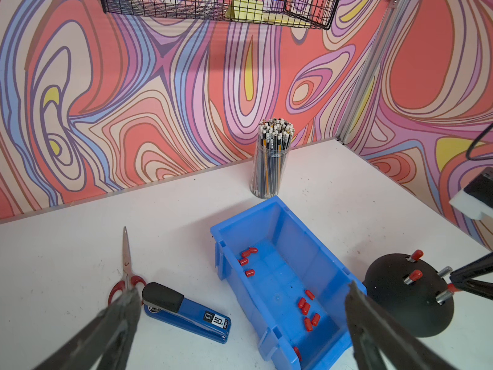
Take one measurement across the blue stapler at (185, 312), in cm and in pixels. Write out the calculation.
Physical size ≈ 5.0 cm
Edges: (179, 327), (191, 300)
Size in pixels = √((191 − 179)² + (327 − 300)²) = 30 px
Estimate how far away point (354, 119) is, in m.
0.820
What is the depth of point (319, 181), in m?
0.638
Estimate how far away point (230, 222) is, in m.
0.371
